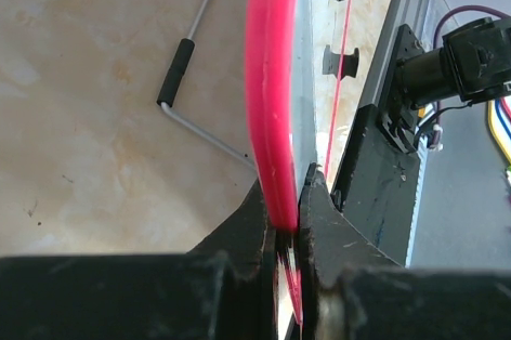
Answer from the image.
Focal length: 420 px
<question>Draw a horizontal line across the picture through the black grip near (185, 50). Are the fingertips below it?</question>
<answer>Yes</answer>
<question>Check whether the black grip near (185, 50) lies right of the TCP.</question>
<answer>No</answer>
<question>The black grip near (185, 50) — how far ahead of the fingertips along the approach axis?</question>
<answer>0.150 meters</answer>
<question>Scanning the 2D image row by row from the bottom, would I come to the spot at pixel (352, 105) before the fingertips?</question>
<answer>No</answer>
